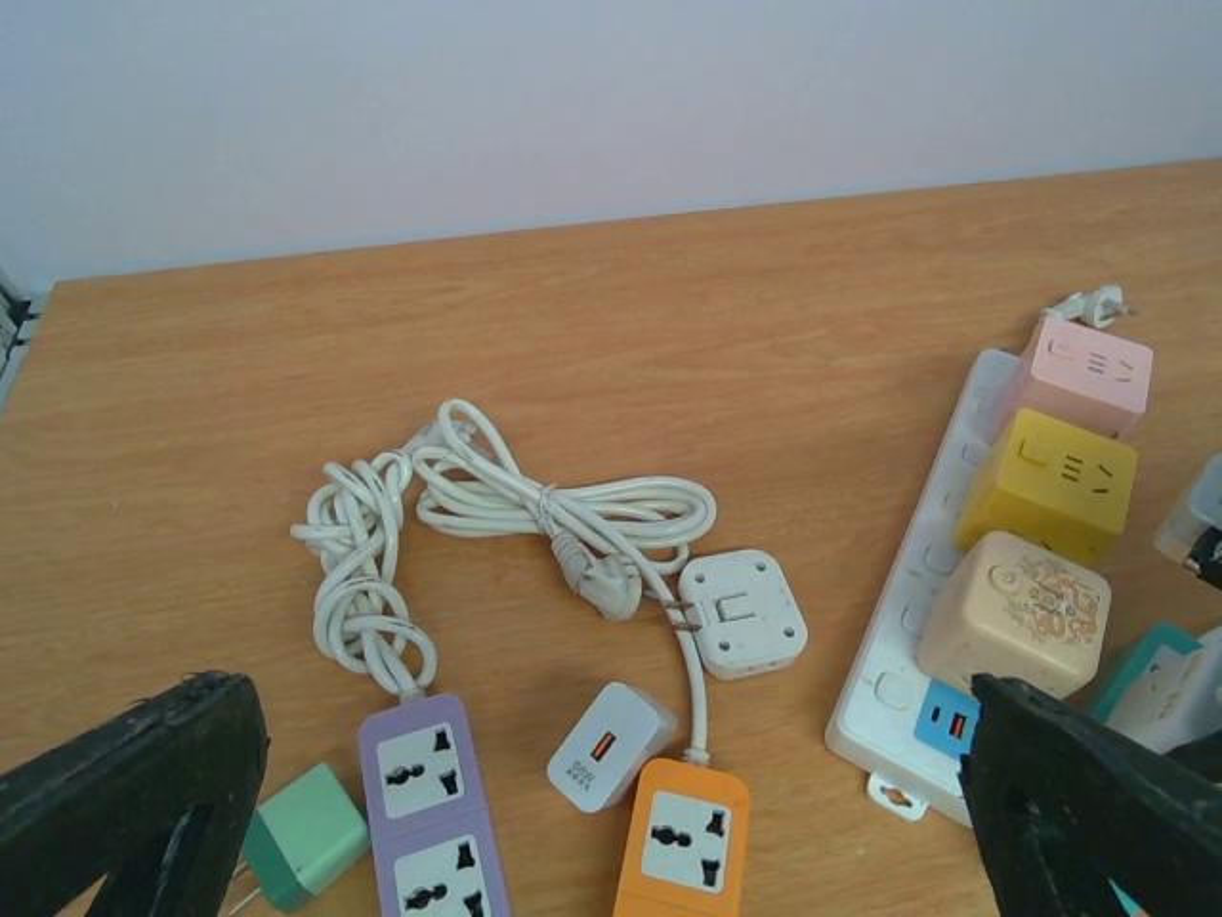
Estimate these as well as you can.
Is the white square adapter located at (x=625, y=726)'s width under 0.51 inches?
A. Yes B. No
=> B
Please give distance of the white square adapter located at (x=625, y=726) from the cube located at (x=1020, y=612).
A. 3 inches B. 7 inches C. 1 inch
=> B
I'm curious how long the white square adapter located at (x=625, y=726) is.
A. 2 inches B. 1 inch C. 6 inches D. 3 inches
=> A
